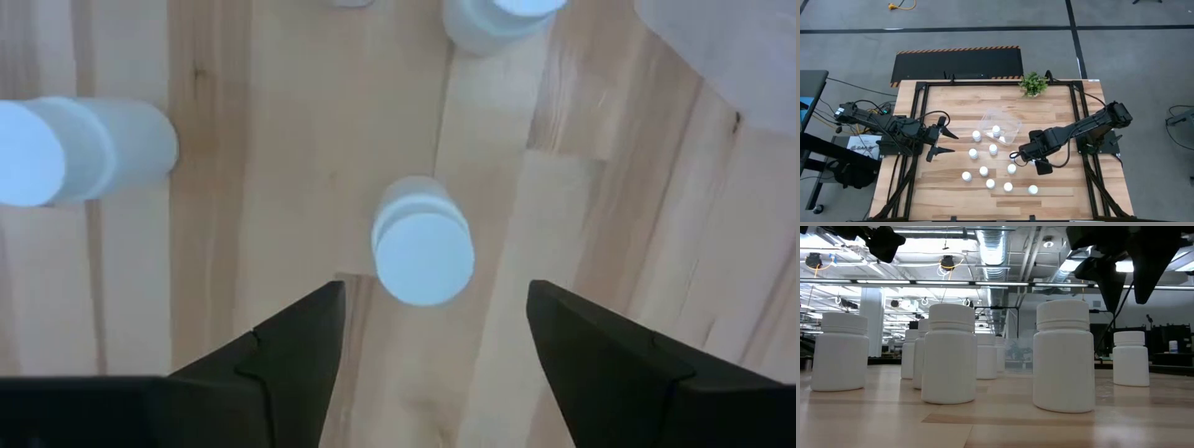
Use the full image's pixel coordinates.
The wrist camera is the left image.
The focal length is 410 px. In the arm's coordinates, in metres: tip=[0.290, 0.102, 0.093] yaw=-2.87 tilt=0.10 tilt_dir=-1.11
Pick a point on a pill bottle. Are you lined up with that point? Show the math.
Pill bottle: at (423, 243)
Going straight down, the gripper lands at: (432, 253)
Gap right in the image ≈ -0.003 m
Gap up in the image ≈ 0.004 m
Image right, in the arm's axes = (cos(yaw), sin(yaw)) = (cos(-2.87), sin(-2.87)) = (-0.963, -0.268)
Image up, in the arm's axes = (-sin(yaw), cos(yaw)) = (0.268, -0.963)
Move = gap right * image right + gap up * image up = -0.003 * (-0.963, -0.268) + 0.004 * (0.268, -0.963) = (0.004, -0.003) m
Goal = tip + move = (0.290, 0.102) + (0.004, -0.003) = (0.294, 0.099) m
Distance to move = sqrt(0.004^2 + (-0.003)^2) = 0.005 m
Lined up (within 0.02 m)? 0.005 < 0.02, so yes
